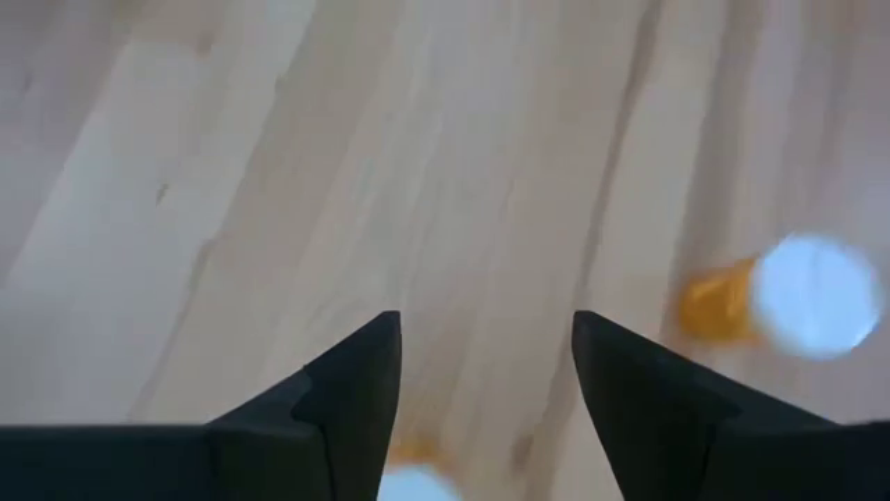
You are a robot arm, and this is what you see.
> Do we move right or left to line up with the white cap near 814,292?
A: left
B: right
B
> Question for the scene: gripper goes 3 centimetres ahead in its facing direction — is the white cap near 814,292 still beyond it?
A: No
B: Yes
B
